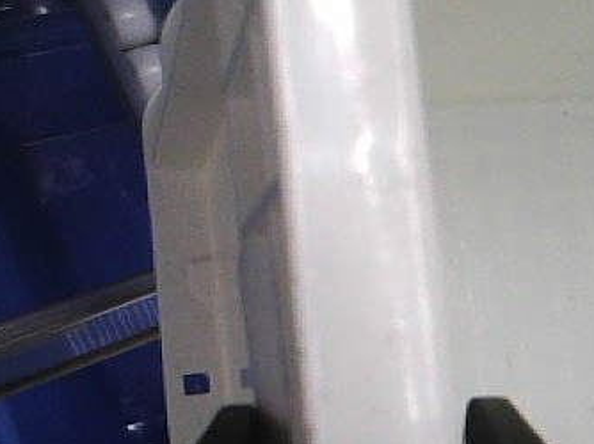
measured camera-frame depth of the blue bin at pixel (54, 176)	93.7 cm
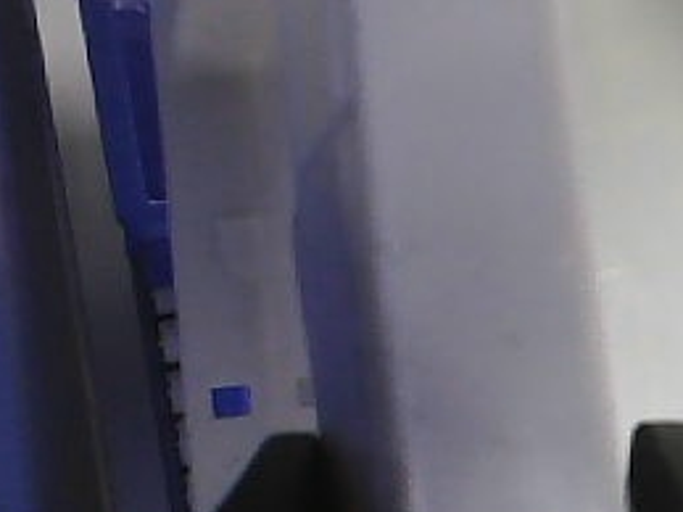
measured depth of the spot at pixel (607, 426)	9.7 cm
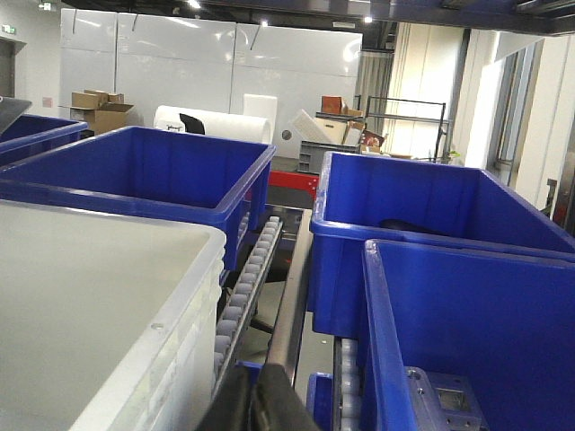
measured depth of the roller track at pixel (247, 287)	77.1 cm
